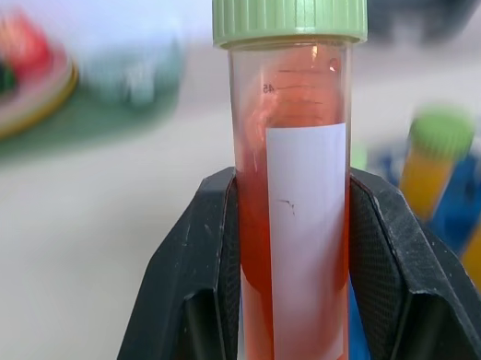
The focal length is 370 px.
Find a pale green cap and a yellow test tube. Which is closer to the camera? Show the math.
Pale green cap: pixel (279, 4), depth ≈ 6.8 cm
Yellow test tube: pixel (441, 130), depth ≈ 21.1 cm
Depths: 6.8 < 21.1
Closer: pale green cap
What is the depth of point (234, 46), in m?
0.076
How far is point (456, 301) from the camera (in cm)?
5.5
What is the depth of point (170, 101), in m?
0.463
